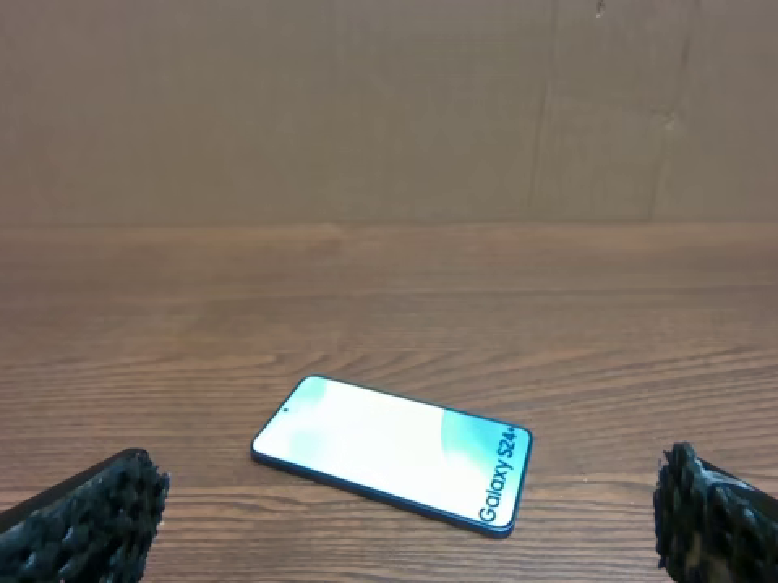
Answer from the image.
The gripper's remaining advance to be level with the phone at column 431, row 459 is 15.9 cm.
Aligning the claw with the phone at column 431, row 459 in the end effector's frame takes 0.9 cm right and 14.7 cm down.
